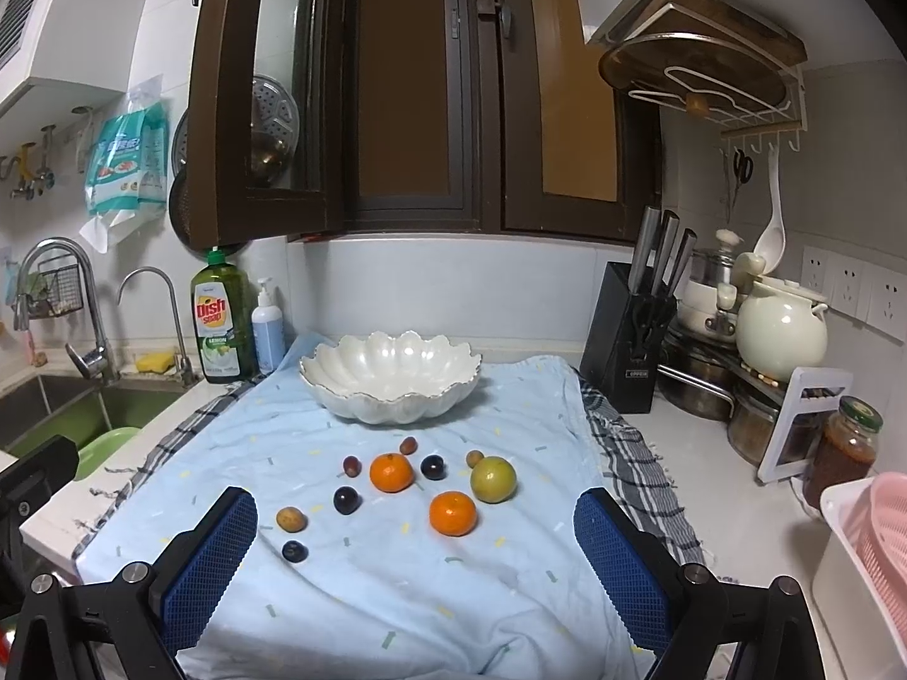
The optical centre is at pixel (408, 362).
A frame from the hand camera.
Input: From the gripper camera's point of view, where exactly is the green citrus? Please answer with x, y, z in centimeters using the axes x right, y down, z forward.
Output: 7.9, 10.7, 37.9
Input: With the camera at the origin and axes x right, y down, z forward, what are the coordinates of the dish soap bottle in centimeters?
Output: -35.7, -10.2, 64.3
